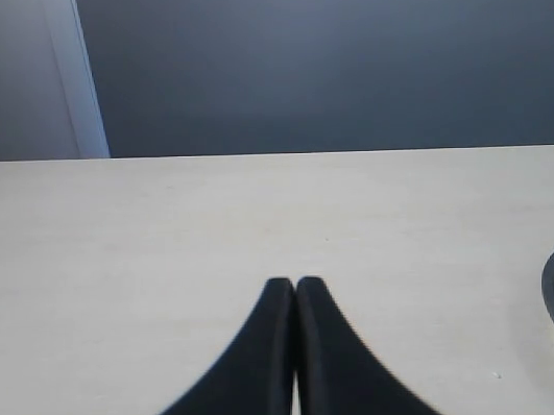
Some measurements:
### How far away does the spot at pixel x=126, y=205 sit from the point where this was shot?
23.4 in

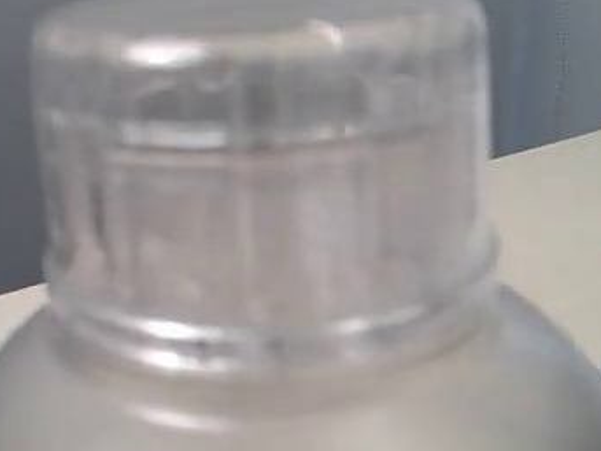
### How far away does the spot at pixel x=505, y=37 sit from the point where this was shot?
42.4 in

